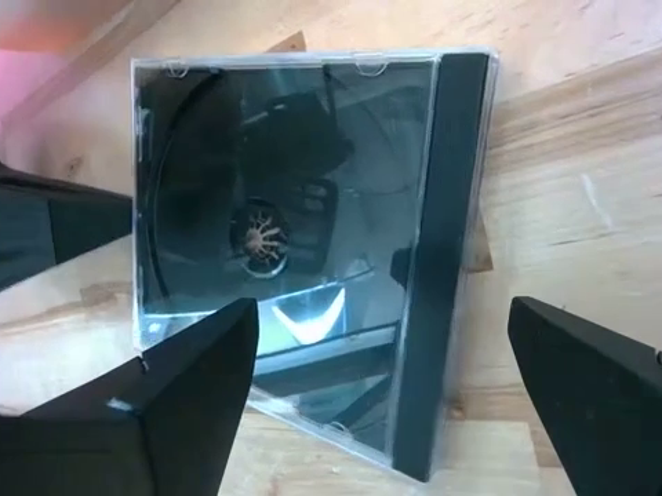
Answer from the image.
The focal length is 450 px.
Operator: From this vantage point, how far off is the case @ (313, 248), in mm?
Robot: 150 mm.
Operator: how far away is the spot at pixel (62, 108) from the camera in this shot
Measure in mm.
Robot: Somewhere near 232 mm.
Operator: please estimate depth for the spot at pixel (163, 225)
Measure in mm.
Robot: About 192 mm from the camera.
